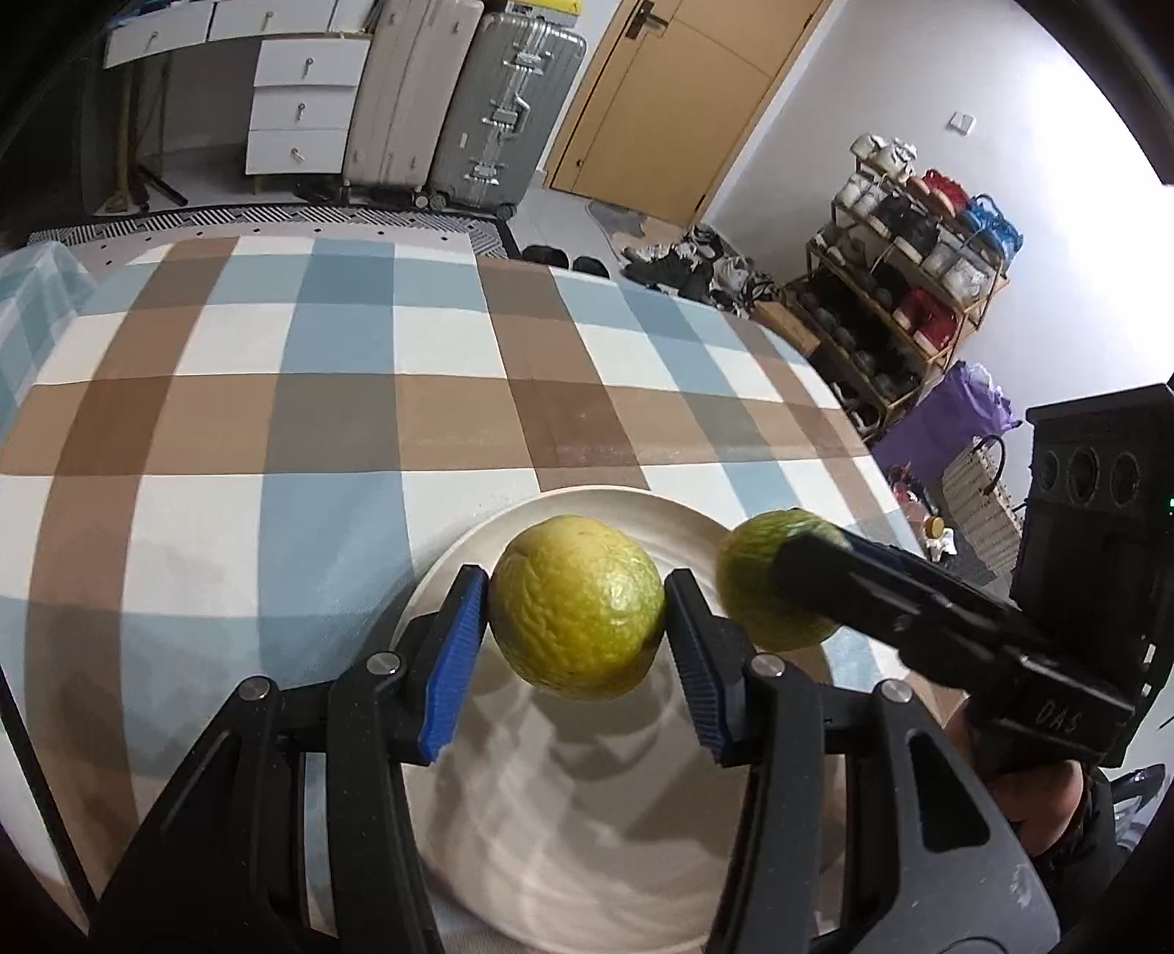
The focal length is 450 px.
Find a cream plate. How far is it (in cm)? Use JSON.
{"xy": [580, 826], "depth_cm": 12.6}
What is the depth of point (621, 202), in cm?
206.7
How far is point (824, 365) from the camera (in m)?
1.48
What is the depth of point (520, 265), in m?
0.35
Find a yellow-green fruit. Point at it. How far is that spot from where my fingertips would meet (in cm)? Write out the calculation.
Where the fingertips would meet: pixel (574, 578), depth ≈ 13.1 cm
Yellow-green fruit: pixel (577, 594), depth ≈ 10.1 cm
Forward = object depth - fingertip depth = 10.1 - 13.1 = -3.0 cm
Right of the fingertips ≈ 0.1 cm
Down from the fingertips ≈ -0.4 cm
Straight-line distance = √(forward² + right² + down²) = √((-3.0)² + 0.1² + (-0.4)²) = 3.0 cm
